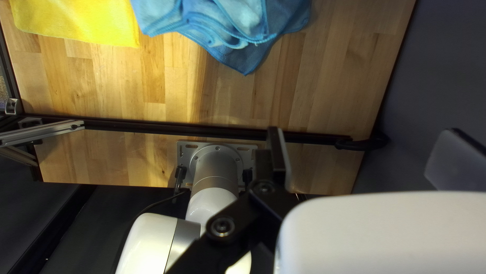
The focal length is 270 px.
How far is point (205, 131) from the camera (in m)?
0.590
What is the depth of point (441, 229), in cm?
6.7
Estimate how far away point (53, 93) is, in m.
0.544
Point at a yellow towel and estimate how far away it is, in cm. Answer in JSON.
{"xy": [76, 19], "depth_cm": 48.5}
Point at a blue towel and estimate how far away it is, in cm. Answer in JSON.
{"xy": [227, 22], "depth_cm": 48.7}
